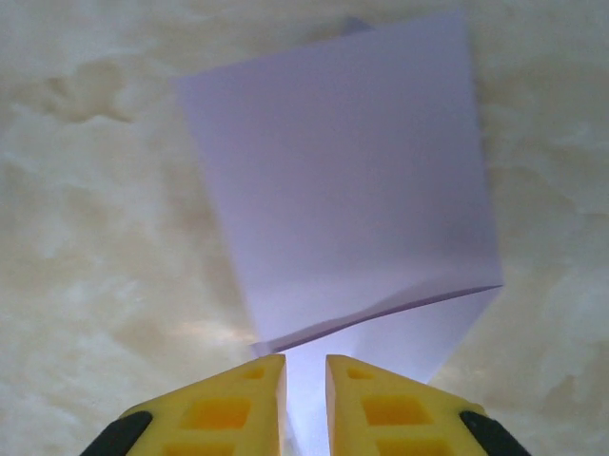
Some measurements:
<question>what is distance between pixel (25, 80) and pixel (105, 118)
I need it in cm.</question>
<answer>Just about 4.5 cm.</answer>
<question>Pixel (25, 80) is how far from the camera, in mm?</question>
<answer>172 mm or so.</answer>
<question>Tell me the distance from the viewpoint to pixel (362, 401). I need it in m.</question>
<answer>The depth is 0.068 m.</answer>
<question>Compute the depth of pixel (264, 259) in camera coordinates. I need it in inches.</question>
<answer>Looks like 6.4 in.</answer>
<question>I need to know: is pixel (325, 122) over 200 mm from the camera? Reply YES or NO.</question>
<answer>NO</answer>
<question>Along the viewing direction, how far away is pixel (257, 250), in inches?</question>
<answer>The camera is 6.4 in from pixel (257, 250).</answer>
